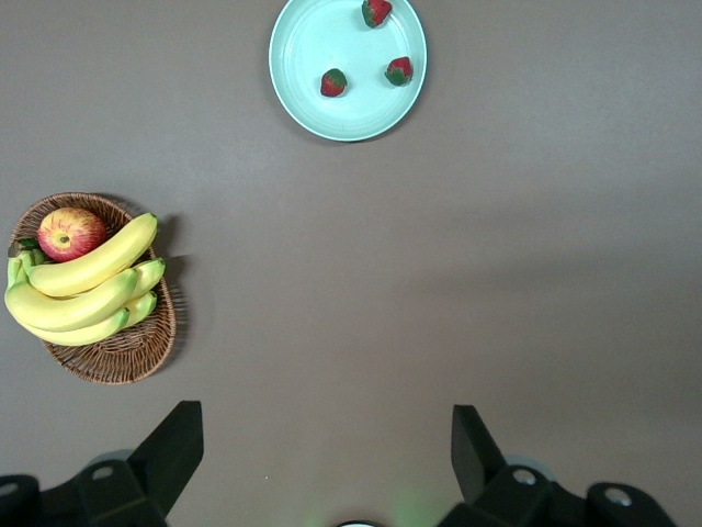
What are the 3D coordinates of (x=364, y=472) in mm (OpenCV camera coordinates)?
(16, 327, 677)

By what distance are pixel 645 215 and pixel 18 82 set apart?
87.5 cm

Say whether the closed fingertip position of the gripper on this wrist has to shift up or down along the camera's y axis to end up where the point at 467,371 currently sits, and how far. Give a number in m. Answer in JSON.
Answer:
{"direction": "down", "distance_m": 0.094}

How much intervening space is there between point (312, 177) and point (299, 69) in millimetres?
138

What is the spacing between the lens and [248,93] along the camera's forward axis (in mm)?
564

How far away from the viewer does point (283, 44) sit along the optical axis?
21.29 inches

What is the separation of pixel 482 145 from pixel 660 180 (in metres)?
0.26

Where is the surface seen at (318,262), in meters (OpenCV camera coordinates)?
(-0.051, -0.008, 0.609)

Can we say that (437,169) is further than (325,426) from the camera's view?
No

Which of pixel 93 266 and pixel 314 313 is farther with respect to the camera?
pixel 314 313

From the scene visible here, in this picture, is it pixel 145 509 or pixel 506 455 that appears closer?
pixel 145 509

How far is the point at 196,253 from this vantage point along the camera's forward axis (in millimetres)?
608

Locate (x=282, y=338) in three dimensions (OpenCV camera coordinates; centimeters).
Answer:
(-10.7, 10.5, 63.3)

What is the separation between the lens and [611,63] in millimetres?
552

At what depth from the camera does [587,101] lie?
0.56 m

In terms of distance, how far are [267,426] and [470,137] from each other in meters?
0.52

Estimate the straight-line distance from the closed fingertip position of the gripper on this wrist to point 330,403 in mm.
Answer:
511

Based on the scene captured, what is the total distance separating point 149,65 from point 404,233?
1.337 feet

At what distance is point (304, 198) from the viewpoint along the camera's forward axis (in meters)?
0.59

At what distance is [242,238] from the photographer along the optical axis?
1.978 ft

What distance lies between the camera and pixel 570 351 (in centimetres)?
63.2

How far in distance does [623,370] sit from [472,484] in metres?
0.64

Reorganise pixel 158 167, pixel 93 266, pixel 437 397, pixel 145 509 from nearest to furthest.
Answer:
1. pixel 145 509
2. pixel 93 266
3. pixel 158 167
4. pixel 437 397

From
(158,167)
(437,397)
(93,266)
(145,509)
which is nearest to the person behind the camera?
(145,509)

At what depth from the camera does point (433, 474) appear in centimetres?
67.6

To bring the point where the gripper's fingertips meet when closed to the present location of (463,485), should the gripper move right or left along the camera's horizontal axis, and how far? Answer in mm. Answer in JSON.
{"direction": "right", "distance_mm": 45}

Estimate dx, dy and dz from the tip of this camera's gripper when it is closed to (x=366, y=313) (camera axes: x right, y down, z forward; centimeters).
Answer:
(2.9, 0.4, 45.9)
